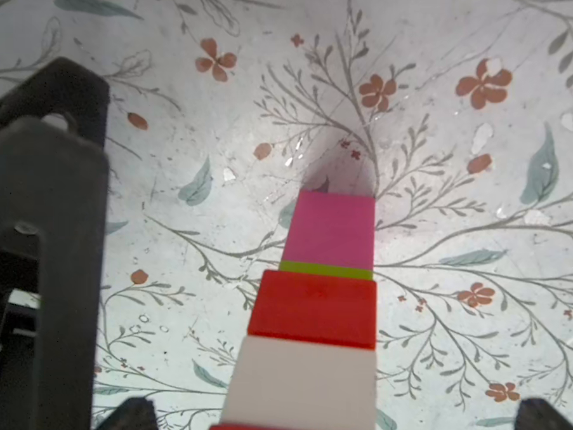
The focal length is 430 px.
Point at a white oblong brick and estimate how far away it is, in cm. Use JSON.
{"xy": [302, 385], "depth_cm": 9.3}
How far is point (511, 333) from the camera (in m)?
0.21
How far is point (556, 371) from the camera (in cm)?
22.2
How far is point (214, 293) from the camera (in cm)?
21.7
